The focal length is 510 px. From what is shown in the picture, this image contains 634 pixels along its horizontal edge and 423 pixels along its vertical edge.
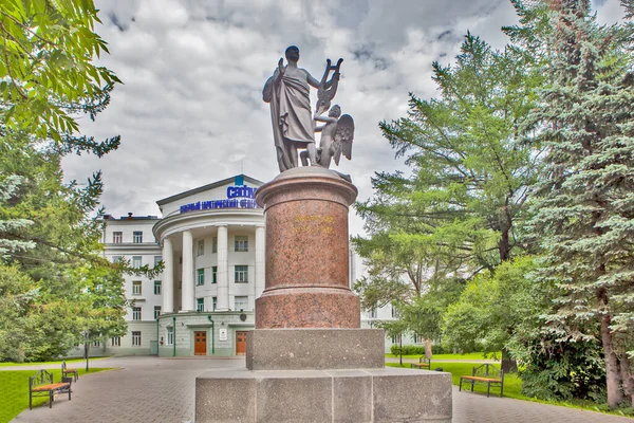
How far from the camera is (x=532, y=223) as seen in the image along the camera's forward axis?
1228 centimetres

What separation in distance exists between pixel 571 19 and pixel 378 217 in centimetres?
1129

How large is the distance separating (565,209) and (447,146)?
10.1 metres

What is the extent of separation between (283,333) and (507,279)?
1062 cm

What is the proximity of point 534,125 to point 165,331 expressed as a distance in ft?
141

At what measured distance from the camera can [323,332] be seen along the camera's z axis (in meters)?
6.58

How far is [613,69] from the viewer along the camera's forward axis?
43.3 feet

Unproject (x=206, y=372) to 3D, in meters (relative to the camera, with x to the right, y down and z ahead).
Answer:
(-1.38, 2.01, 6.35)

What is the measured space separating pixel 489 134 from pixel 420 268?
14735 millimetres

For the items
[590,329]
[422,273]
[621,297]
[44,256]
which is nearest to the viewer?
[621,297]

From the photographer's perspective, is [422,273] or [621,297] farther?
[422,273]

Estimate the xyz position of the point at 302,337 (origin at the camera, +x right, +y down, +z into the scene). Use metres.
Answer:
(-0.18, 1.62, 6.52)

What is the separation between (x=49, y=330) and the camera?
16.8 m

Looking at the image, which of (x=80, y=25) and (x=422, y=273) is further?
(x=422, y=273)

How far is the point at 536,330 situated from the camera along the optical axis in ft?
40.6

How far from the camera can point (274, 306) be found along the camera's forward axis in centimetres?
721

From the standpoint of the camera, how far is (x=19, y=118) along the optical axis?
4.43 metres

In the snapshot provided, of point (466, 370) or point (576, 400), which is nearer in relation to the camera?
point (576, 400)

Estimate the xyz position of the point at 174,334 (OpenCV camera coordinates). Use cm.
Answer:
(-1313, 1137, 4697)

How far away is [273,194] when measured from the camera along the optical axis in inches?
314

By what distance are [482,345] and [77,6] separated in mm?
16009

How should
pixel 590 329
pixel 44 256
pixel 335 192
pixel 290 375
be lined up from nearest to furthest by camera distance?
pixel 290 375, pixel 335 192, pixel 590 329, pixel 44 256

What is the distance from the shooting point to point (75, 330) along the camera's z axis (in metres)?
19.7
